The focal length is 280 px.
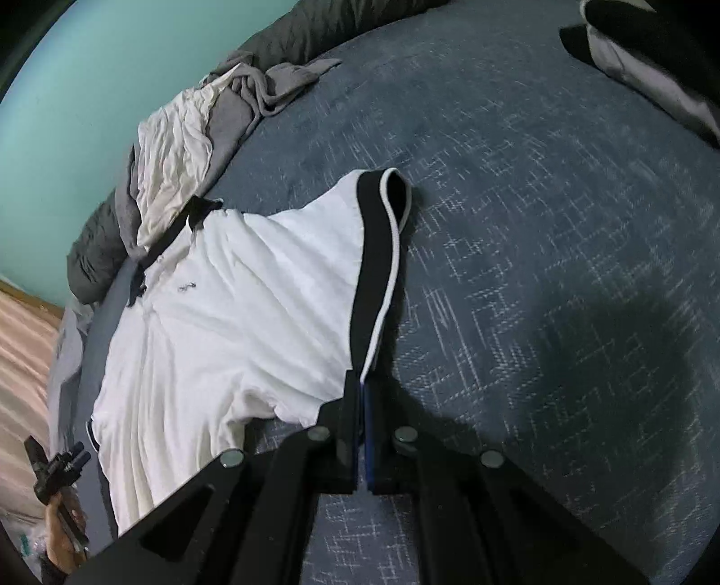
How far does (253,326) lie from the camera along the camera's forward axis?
0.526ft

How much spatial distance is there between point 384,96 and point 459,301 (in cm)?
23.4

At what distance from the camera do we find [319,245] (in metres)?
0.16

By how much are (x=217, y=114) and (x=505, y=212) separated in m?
0.59

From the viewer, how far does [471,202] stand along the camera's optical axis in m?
0.12

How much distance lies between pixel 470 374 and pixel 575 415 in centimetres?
4.5

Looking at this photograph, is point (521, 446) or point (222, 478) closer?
point (222, 478)

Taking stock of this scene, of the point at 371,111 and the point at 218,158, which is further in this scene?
the point at 218,158

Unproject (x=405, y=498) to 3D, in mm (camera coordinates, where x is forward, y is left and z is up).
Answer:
(92, -18, -77)

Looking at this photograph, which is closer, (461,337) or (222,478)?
(222,478)

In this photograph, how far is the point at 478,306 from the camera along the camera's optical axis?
104 millimetres

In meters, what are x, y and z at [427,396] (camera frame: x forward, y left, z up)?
(0.103, -0.027, -0.035)

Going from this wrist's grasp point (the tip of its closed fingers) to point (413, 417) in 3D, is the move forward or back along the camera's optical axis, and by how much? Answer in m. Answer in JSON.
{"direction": "back", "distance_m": 0.026}

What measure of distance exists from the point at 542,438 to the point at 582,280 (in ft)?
0.20

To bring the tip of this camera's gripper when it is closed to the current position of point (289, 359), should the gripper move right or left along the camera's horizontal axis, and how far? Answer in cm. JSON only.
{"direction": "left", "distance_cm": 3.7}

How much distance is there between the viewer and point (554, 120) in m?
0.11

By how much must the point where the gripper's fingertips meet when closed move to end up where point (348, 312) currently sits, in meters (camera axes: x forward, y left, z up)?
(0.005, 0.007, 0.035)

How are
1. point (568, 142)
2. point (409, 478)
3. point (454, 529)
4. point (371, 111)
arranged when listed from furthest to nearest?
point (371, 111) → point (568, 142) → point (409, 478) → point (454, 529)

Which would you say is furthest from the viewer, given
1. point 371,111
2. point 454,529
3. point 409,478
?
point 371,111

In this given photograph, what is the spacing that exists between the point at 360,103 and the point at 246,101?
33.8 centimetres

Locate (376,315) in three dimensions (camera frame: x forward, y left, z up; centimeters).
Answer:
(12.2, -0.7, -0.3)

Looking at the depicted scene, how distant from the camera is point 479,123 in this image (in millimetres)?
137

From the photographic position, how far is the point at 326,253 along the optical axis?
0.513 ft

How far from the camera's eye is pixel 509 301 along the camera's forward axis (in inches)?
3.86

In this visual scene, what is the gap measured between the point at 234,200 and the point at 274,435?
26.9cm

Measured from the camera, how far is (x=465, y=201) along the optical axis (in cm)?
12.4

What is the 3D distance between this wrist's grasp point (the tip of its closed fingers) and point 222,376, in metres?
0.09
